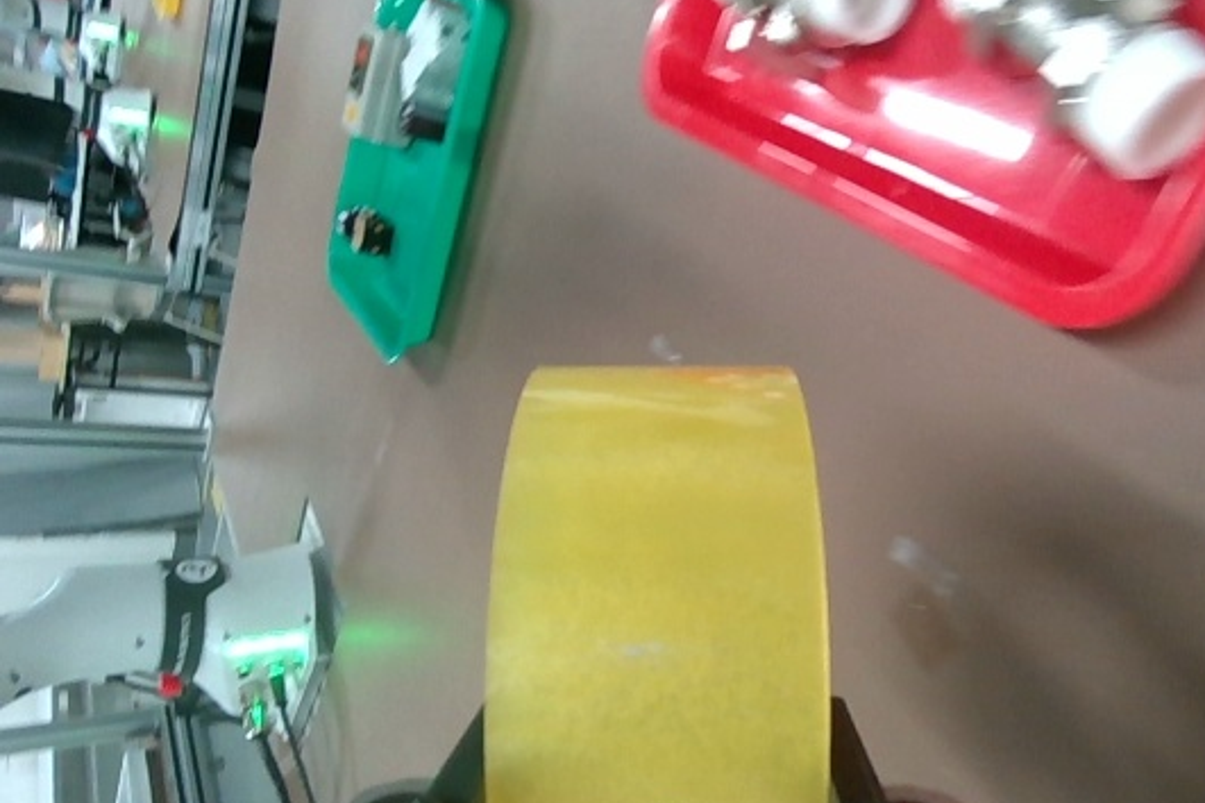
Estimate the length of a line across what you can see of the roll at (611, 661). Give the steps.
Actual span: about 5.1 cm
Edge pixels: (486, 661), (827, 661)
Apparent span = 827 - 486 = 341 px
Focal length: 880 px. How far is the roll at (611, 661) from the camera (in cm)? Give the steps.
Depth = focal length * actual span / apparent span = 880 * 5.1 / 341 = 13.2 cm
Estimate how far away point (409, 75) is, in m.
0.723
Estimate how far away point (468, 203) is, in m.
0.726
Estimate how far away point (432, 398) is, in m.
0.759
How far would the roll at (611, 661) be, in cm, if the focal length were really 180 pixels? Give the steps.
Depth = focal length * actual span / apparent span = 180 * 5.1 / 341 = 2.7 cm
